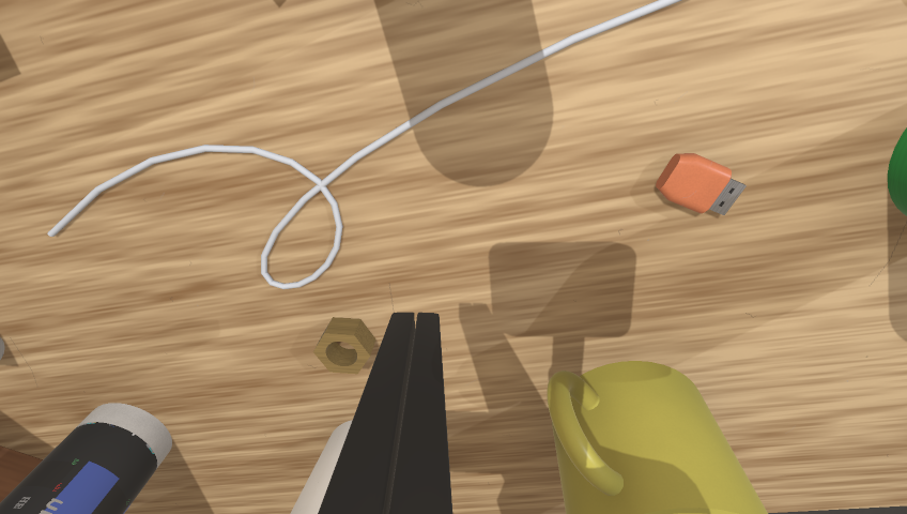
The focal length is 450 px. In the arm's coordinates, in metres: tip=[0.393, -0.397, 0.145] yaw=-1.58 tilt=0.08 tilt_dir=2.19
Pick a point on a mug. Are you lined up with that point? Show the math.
Mug: at (643, 444)
Spot straight below the gripper: (442, 211)
Offset right in the picture ~ 0.091 m
Offset up in the picture ~ -0.081 m
Picture right, in the arm's axes = (cos(yaw), sin(yaw)) = (cos(-1.58), sin(-1.58)) = (-0.009, -1.000)
Picture up, in the arm's axes = (-sin(yaw), cos(yaw)) = (1.000, -0.009)
Move = offset right * picture right + offset up * picture up = 0.091 * (-0.009, -1.000) + (-0.081) * (1.000, -0.009) = (-0.082, -0.090) m
New position = tip + move = (0.393, -0.397) + (-0.082, -0.090) = (0.311, -0.487) m
Length of the move = sqrt((-0.082)**2 + (-0.090)**2) = 0.122 m
Lined up (within 0.02 m)? 0.122 >= 0.02, so no
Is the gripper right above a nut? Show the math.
Nut: at (341, 354)
Spot straight below the gripper: (442, 211)
Offset right in the picture ~ -0.052 m
Offset up in the picture ~ -0.081 m
Picture right, in the arm's axes = (cos(yaw), sin(yaw)) = (cos(-1.58), sin(-1.58)) = (-0.009, -1.000)
Picture up, in the arm's axes = (-sin(yaw), cos(yaw)) = (1.000, -0.009)
Move = offset right * picture right + offset up * picture up = -0.052 * (-0.009, -1.000) + (-0.081) * (1.000, -0.009) = (-0.081, 0.053) m
New position = tip + move = (0.393, -0.397) + (-0.081, 0.053) = (0.312, -0.344) m
Length of the move = sqrt((-0.081)**2 + 0.053**2) = 0.097 m
Lined up (within 0.02 m)? 0.097 >= 0.02, so no
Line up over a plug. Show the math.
Plug: at (698, 183)
Spot straight below the gripper: (442, 211)
Offset right in the picture ~ 0.104 m
Offset up in the picture ~ 0.021 m
Picture right, in the arm's axes = (cos(yaw), sin(yaw)) = (cos(-1.58), sin(-1.58)) = (-0.009, -1.000)
Picture up, in the arm's axes = (-sin(yaw), cos(yaw)) = (1.000, -0.009)
Move = offset right * picture right + offset up * picture up = 0.104 * (-0.009, -1.000) + 0.021 * (1.000, -0.009) = (0.020, -0.104) m
New position = tip + move = (0.393, -0.397) + (0.020, -0.104) = (0.413, -0.501) m
Length of the move = sqrt(0.020**2 + (-0.104)**2) = 0.106 m
Already lined up (within 0.02 m)? 0.106 >= 0.02, so no
